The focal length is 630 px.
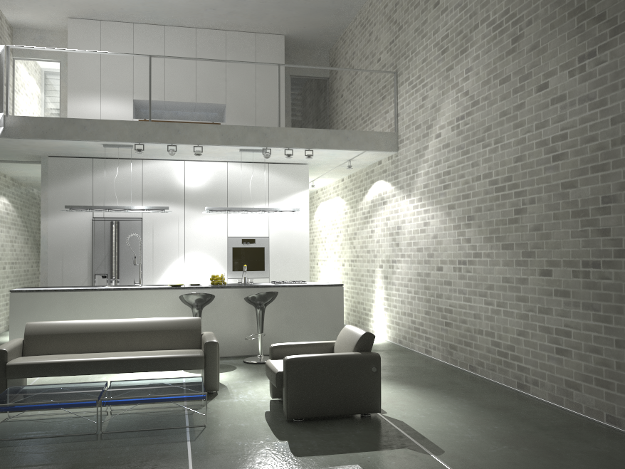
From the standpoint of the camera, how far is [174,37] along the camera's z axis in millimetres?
12694

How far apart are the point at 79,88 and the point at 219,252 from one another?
4564mm

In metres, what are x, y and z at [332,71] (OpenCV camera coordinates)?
(0.45, -3.57, 13.86)

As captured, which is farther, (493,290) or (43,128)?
(43,128)

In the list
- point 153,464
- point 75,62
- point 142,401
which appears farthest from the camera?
point 75,62

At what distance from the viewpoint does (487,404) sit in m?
5.76

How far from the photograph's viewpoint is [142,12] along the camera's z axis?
39.4 feet

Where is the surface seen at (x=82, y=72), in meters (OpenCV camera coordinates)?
(-4.41, -3.10, 12.30)

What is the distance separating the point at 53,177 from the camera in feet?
33.2

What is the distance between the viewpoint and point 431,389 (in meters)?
6.44

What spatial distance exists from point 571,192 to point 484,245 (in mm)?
1669

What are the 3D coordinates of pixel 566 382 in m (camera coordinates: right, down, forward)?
(2.25, 1.31, 5.50)

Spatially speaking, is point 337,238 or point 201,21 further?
point 337,238

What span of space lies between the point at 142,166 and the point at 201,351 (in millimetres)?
4851

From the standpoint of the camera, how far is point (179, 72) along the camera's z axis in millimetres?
12687

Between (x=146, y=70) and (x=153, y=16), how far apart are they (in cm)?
103

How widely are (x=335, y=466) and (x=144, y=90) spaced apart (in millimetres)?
10083

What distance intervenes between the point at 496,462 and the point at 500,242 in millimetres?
2990

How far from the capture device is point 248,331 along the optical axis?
878 centimetres

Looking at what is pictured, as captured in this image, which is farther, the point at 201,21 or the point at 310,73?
the point at 310,73

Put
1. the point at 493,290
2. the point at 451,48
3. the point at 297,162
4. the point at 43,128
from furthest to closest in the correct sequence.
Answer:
the point at 297,162
the point at 43,128
the point at 451,48
the point at 493,290

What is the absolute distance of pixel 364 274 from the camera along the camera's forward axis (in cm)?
1152

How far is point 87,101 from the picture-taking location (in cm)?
1230
